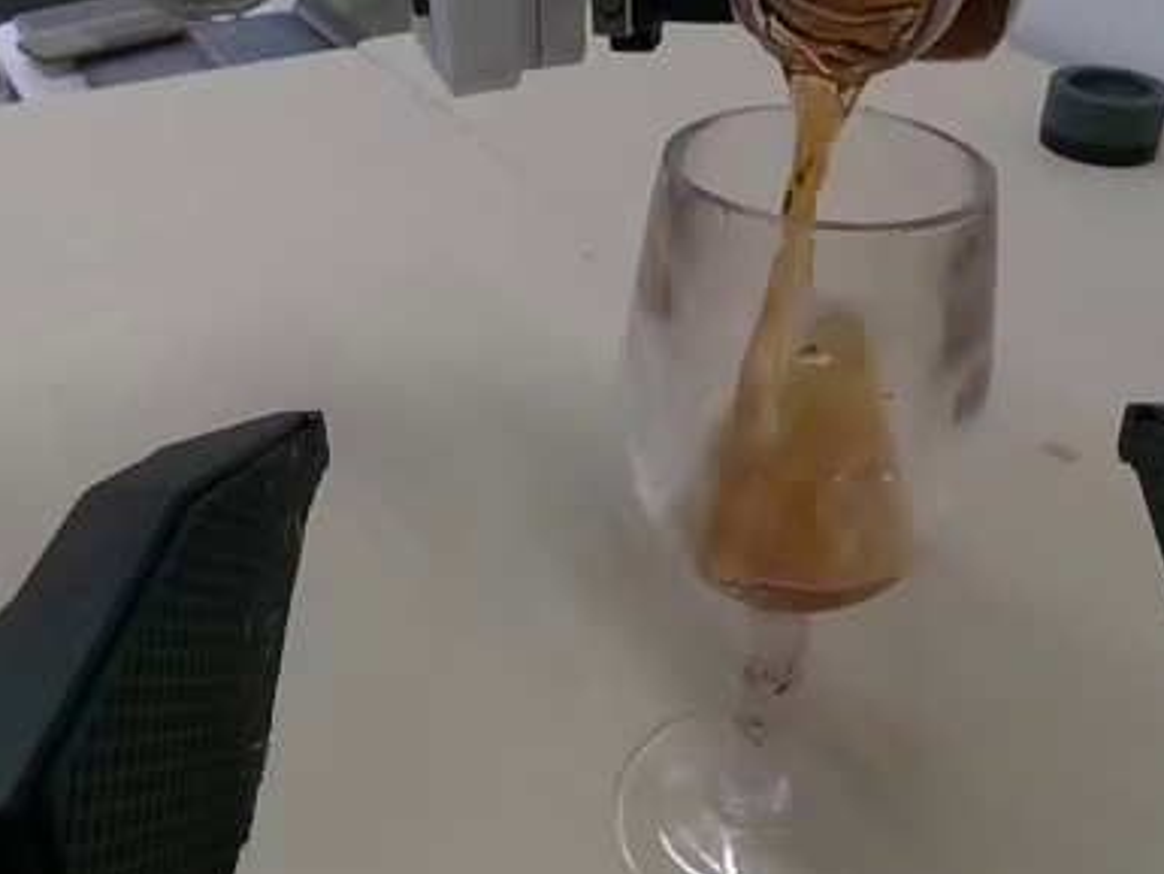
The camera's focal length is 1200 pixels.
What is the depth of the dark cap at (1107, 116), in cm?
60.5
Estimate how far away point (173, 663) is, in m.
0.07
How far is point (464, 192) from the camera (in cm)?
60.6
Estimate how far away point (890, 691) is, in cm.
32.8
